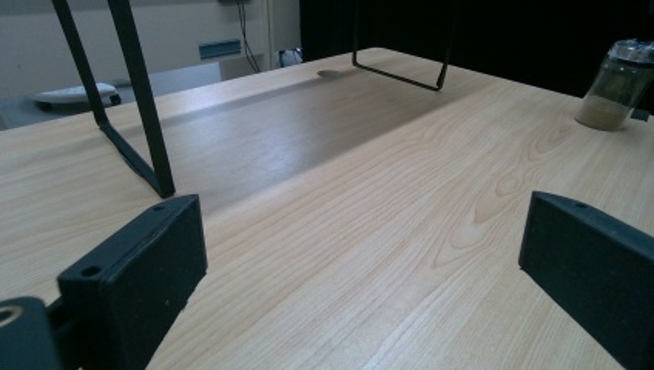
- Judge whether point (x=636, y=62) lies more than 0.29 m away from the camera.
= yes
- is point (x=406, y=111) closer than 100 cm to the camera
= yes
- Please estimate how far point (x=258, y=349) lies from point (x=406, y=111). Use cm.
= 45.9
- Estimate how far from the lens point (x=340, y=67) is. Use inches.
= 31.0
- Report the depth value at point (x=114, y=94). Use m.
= 1.894
